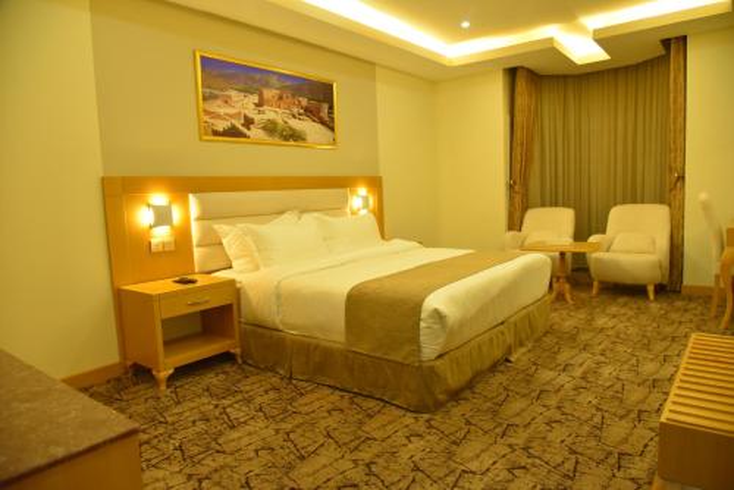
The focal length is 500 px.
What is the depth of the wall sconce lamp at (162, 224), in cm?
349.6
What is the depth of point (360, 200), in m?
5.312
